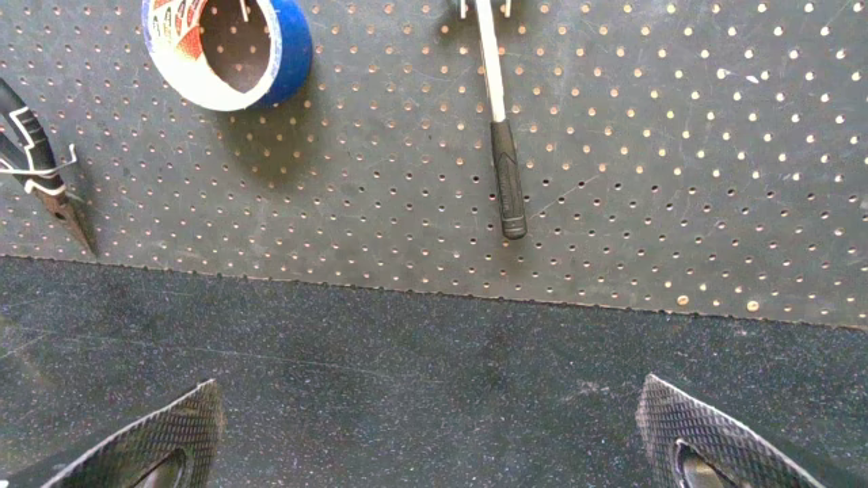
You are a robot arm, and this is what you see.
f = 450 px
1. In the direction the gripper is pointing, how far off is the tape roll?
~0.279 metres
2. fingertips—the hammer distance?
~0.239 metres
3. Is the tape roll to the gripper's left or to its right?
left
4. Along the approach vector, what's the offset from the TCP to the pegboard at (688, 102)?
~0.233 metres
